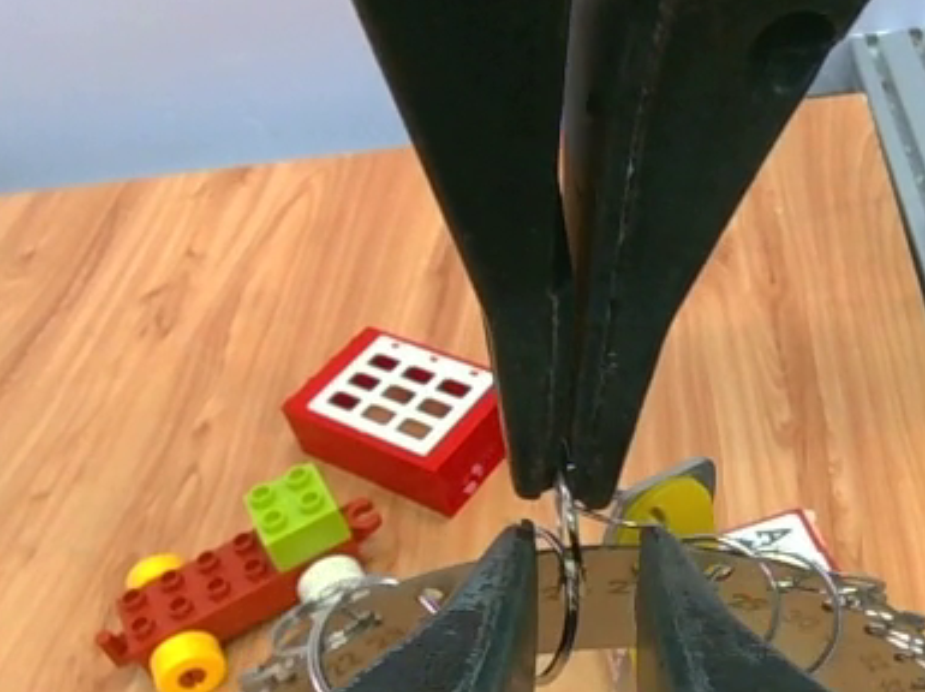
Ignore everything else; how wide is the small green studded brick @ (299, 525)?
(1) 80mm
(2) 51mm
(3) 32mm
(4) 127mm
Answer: 3
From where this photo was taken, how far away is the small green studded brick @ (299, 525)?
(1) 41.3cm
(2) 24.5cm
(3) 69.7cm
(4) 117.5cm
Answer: 1
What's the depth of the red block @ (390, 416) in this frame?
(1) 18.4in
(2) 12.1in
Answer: 1
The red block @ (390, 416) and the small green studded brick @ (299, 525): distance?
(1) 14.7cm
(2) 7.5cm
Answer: 2
